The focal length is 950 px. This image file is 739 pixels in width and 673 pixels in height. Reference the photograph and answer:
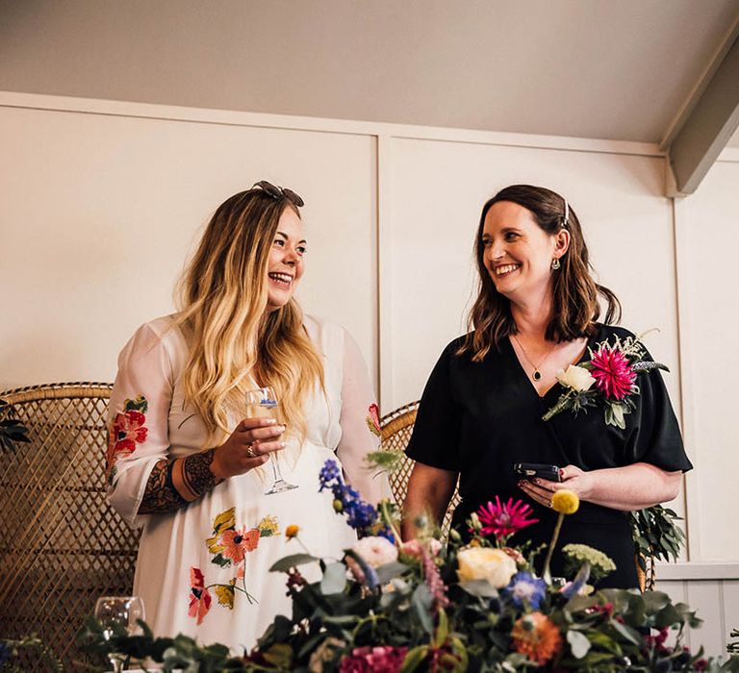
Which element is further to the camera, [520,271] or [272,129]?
[272,129]

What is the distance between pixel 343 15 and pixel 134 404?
1.47m

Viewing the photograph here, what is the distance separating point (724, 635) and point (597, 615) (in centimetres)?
247

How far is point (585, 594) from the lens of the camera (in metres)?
1.11

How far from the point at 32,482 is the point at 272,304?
3.55 feet

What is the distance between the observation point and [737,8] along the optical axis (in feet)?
9.96

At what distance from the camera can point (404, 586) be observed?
1.02 metres

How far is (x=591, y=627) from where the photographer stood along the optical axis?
3.46ft

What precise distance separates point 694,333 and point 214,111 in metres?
1.88

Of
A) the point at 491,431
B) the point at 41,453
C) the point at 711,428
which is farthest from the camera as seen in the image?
the point at 711,428

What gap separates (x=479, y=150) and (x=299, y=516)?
71.0 inches

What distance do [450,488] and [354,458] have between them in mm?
276

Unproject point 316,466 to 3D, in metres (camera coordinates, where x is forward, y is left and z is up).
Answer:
(2.13, 0.12, -0.29)

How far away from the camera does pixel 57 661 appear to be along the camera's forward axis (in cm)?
124

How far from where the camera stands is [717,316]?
3.49 m

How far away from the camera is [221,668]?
104 cm

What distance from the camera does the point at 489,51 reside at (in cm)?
312

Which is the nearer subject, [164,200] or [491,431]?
[491,431]

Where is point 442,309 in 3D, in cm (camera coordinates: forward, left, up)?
(330, -25, 10)

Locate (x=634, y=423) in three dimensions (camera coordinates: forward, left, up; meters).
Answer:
(2.01, -0.56, -0.18)

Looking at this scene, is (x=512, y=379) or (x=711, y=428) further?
(x=711, y=428)

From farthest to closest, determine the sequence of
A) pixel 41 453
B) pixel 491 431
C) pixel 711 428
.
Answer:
pixel 711 428, pixel 41 453, pixel 491 431

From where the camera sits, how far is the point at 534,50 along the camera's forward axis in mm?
3137
